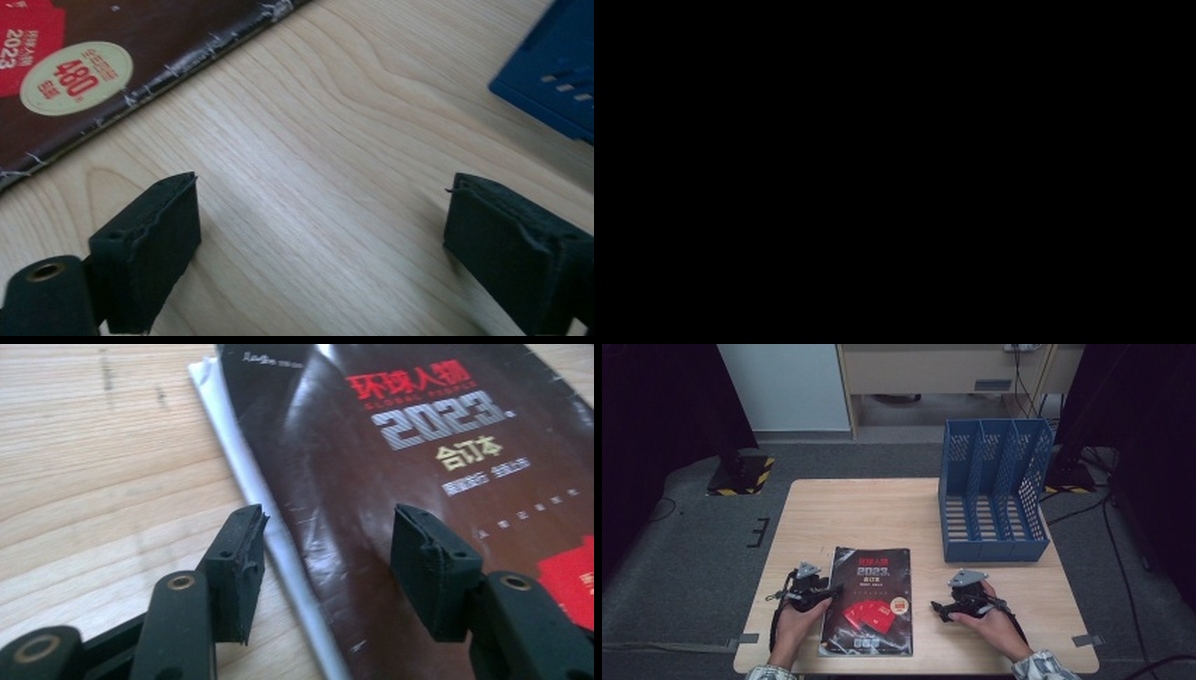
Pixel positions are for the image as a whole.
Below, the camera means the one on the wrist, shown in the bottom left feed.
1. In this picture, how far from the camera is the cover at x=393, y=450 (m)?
0.140 m
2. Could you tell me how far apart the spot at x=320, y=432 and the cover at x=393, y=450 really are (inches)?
1.5 in
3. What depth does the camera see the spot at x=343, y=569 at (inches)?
4.3 in
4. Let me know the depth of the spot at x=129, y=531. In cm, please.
11.2 cm
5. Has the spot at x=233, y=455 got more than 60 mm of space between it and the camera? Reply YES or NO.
YES
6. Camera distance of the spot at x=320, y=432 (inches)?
4.9 in
